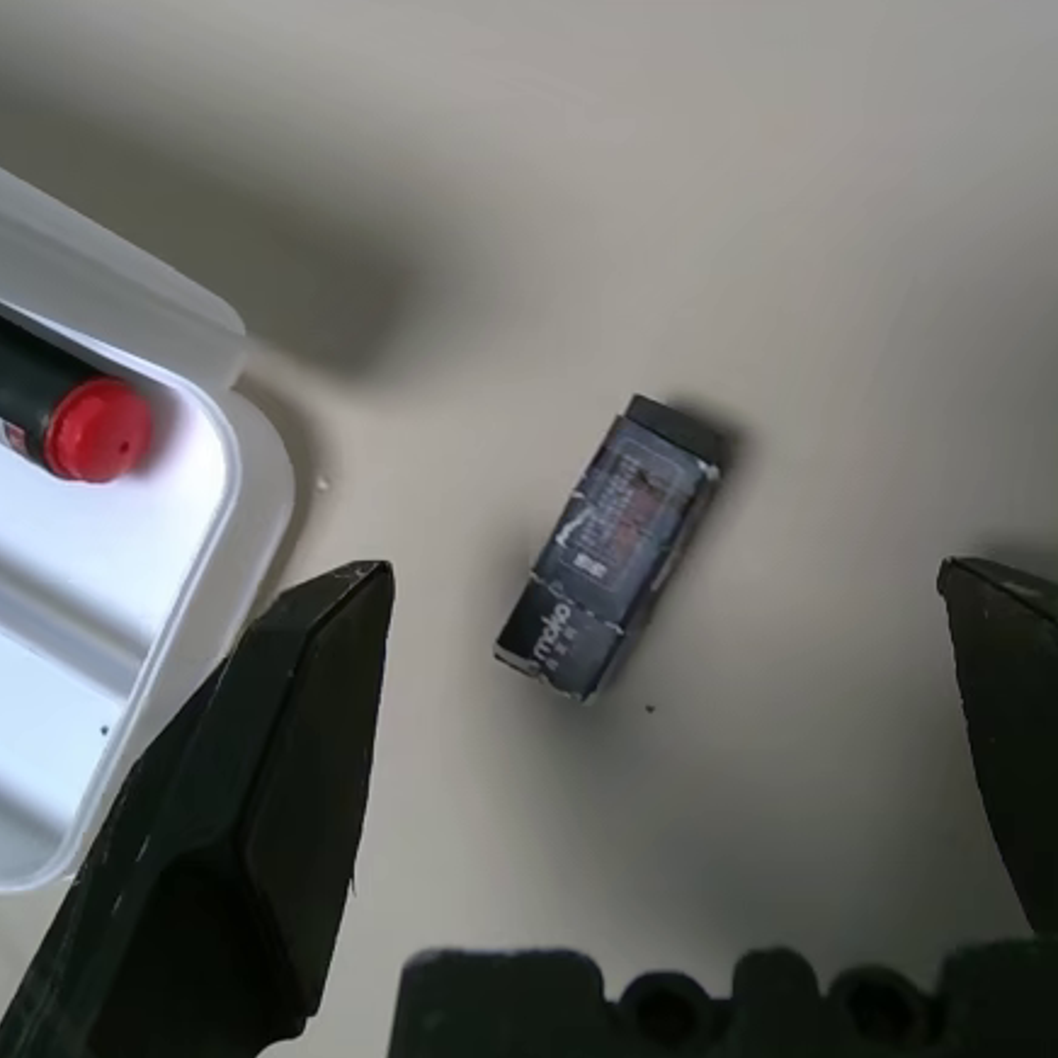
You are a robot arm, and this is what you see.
> Depth of the small dark-grey block from the viewer (cm)? Answer in a sentence.
The small dark-grey block lies at roughly 13.3 cm from the camera.
> How wide is the small dark-grey block, so I know how far to open the claw (cm)? Answer in a sentence.
For the small dark-grey block, the width is 1.8 cm.
> length the small dark-grey block please
Use cm. Answer in a sentence.
The estimate for the length of the small dark-grey block is 4.2 cm.
